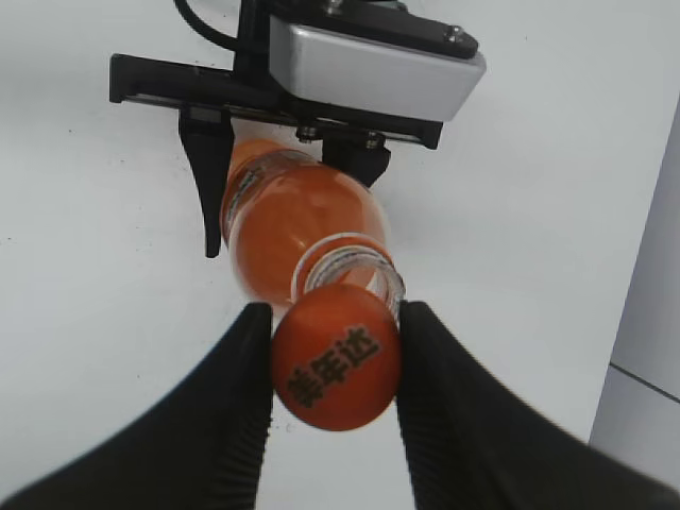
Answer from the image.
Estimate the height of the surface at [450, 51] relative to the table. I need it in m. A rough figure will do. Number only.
0.20
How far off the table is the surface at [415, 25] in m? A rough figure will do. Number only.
0.19
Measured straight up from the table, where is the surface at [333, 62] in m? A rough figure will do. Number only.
0.19
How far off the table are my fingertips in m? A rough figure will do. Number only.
0.25
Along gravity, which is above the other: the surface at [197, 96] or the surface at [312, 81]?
surface at [312, 81]
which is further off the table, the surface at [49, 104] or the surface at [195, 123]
surface at [195, 123]
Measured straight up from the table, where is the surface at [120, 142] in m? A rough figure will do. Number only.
0.00
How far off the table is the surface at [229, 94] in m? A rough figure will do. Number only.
0.12
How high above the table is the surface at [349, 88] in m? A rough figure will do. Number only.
0.19
